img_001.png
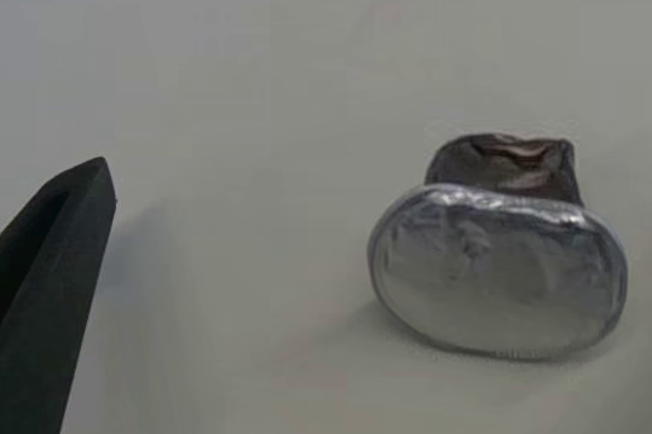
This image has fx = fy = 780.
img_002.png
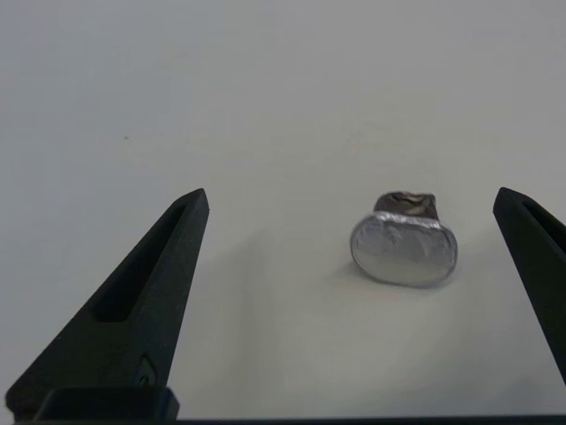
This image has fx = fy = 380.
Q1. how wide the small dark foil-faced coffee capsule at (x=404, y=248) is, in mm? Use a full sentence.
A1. The span of the small dark foil-faced coffee capsule at (x=404, y=248) from edge to edge is 34 mm.

